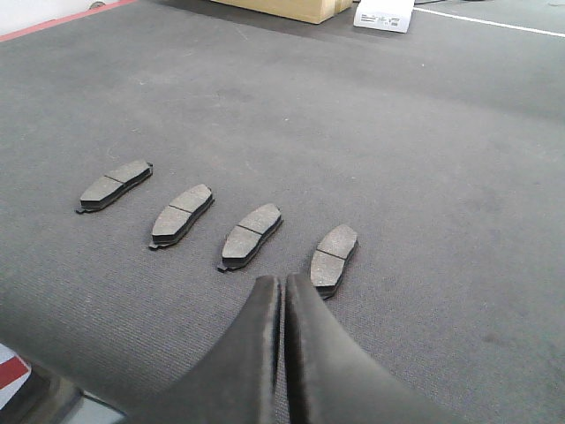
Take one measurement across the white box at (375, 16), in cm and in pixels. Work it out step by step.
True size ≈ 14.1 cm
Opposite edges: (355, 16), (410, 16)
Apparent size = 410 - 355 = 55 px
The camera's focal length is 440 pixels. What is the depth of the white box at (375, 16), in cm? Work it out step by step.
Distance = focal length · true size / apparent size = 440 · 14.1 / 55 = 112.8 cm
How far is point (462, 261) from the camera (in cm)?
47.4
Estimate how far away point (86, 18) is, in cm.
107.4
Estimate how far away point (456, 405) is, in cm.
34.6
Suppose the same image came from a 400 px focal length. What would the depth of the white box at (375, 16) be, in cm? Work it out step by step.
Distance = focal length · true size / apparent size = 400 · 14.1 / 55 = 102.5 cm
